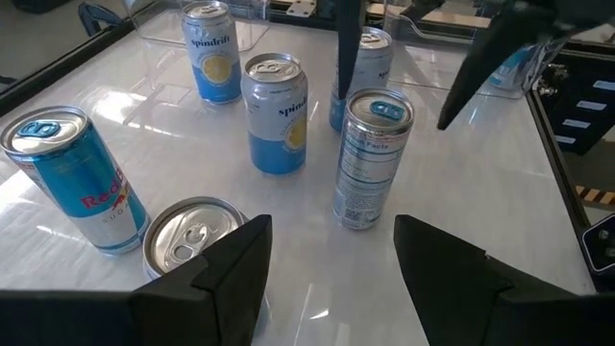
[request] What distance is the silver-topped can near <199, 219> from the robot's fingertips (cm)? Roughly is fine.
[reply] 10 cm
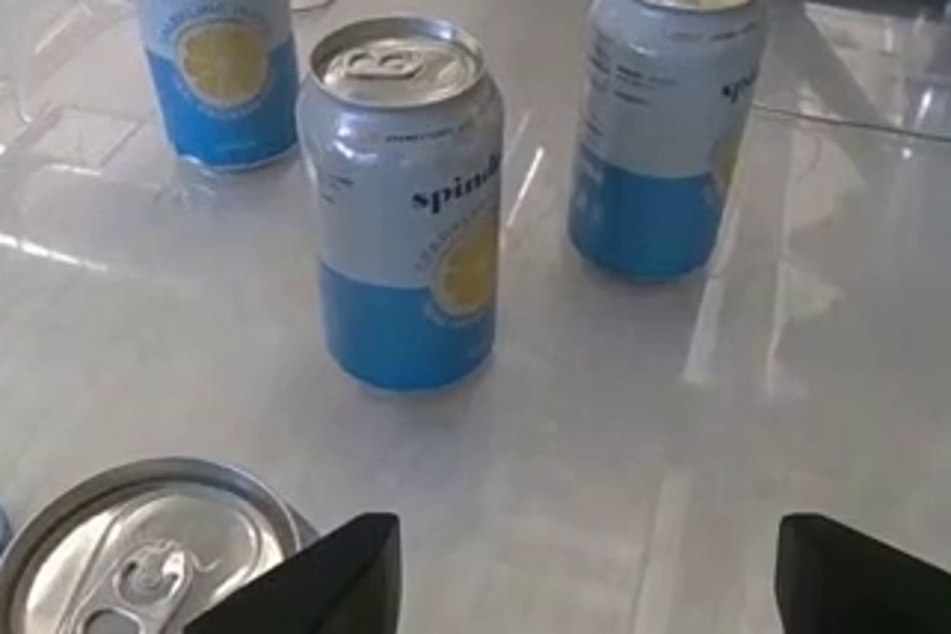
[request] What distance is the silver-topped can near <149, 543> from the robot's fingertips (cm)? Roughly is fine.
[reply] 11 cm
